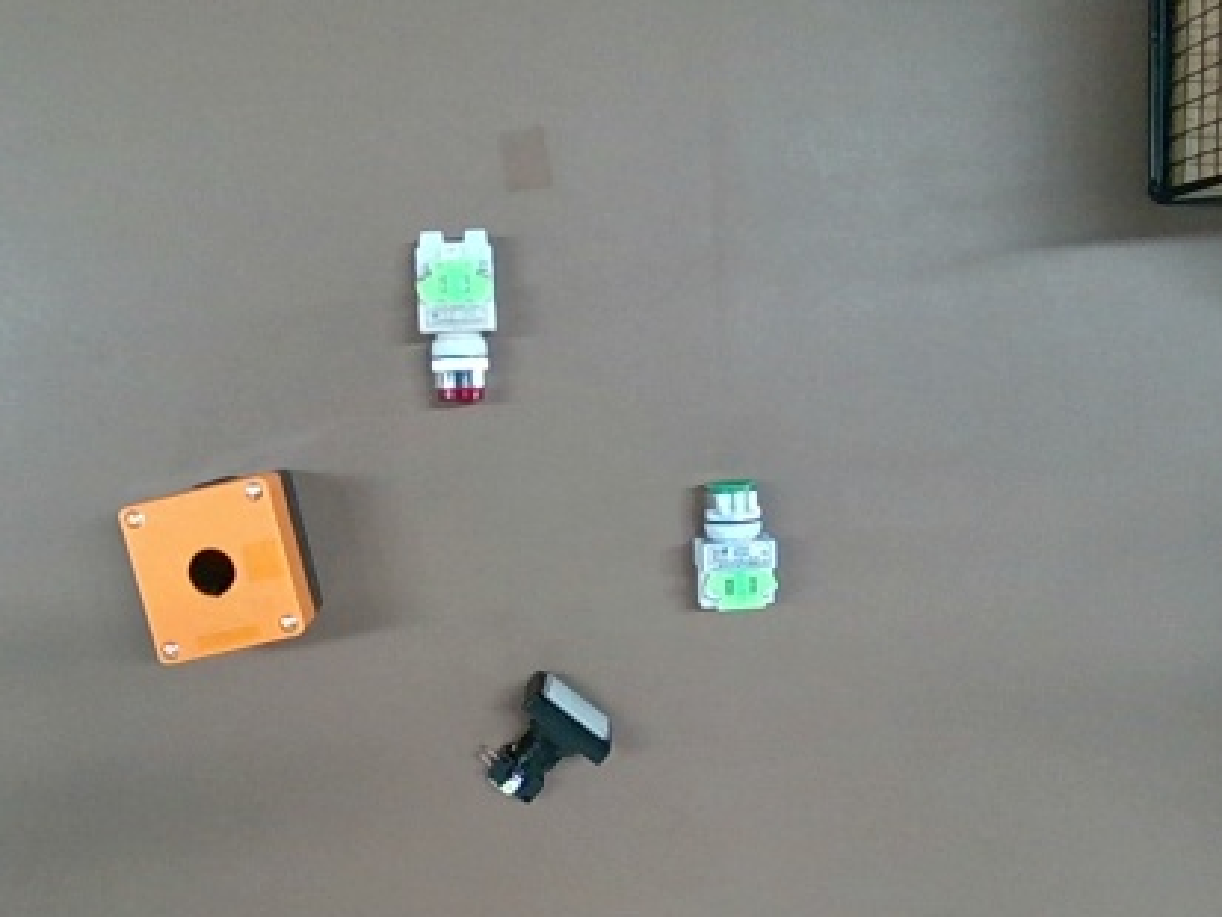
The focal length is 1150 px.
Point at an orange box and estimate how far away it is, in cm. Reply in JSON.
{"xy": [217, 551], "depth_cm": 54.4}
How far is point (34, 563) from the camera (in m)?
0.596
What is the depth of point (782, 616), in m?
0.605
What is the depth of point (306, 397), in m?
0.585
